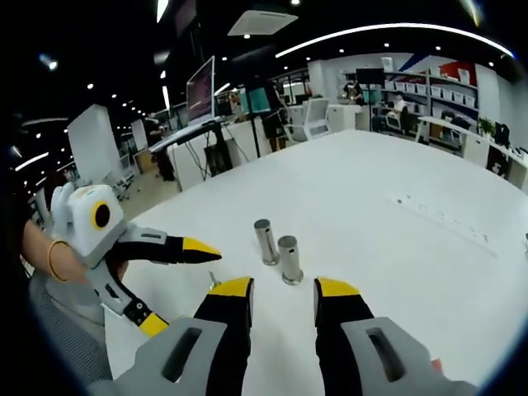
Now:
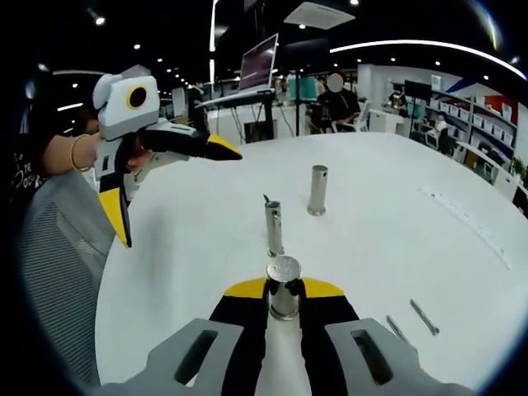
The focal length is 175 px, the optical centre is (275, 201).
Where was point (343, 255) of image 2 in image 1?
[303, 306]
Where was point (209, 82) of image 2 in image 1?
[166, 109]
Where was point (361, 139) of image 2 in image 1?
[318, 148]
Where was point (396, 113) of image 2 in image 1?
[353, 103]
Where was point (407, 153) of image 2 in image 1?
[368, 151]
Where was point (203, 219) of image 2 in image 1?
[171, 286]
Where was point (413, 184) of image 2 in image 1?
[377, 192]
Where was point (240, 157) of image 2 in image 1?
moved
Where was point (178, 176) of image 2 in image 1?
hidden
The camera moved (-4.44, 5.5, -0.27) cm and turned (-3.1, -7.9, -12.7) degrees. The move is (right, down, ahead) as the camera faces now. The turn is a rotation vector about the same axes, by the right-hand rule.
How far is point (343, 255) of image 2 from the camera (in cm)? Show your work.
In image 1: (303, 306)
Lens distortion: too large to triangulate
Depth by eye: about 16.9 cm
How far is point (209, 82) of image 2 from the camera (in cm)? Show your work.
In image 1: (166, 109)
Lens distortion: too large to triangulate
Depth by eye: about 386.5 cm
